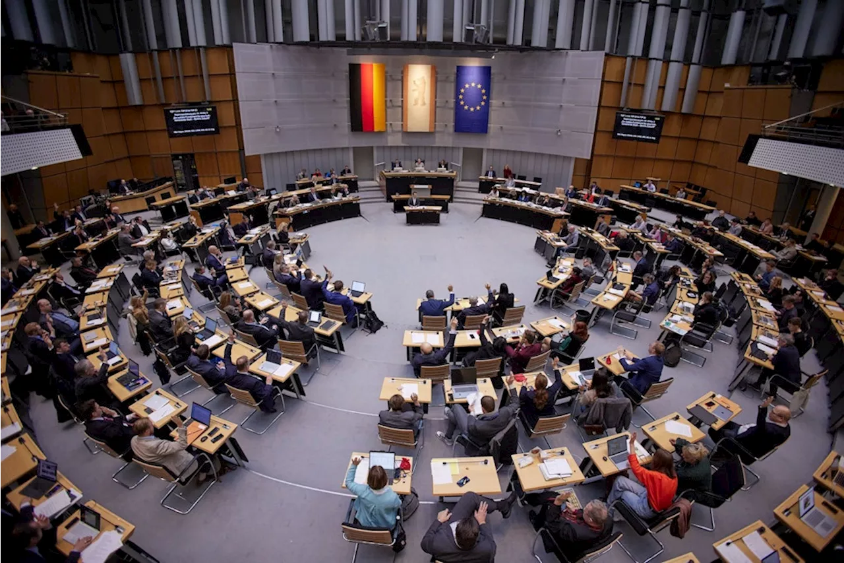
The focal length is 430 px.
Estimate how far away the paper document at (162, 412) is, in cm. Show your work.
Edges: (151, 420), (172, 406)
Physical span ≈ 37.8 cm
Span in pixels = √((172 - 151)² + (420 - 406)²) = 25 px
Distance = focal length · physical span / span in pixels = 430 · 37.8 / 25 = 650.2 cm
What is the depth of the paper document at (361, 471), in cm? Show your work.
Edges: (365, 457), (359, 483)
Physical span ≈ 33.6 cm
Span in pixels = √((365 - 359)² + (483 - 457)²) = 27 px
Distance = focal length · physical span / span in pixels = 430 · 33.6 / 27 = 535.1 cm
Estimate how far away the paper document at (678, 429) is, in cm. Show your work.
Edges: (664, 424), (691, 432)
Physical span ≈ 41.5 cm
Span in pixels = √((691 - 664)² + (432 - 424)²) = 28 px
Distance = focal length · physical span / span in pixels = 430 · 41.5 / 28 = 637.3 cm
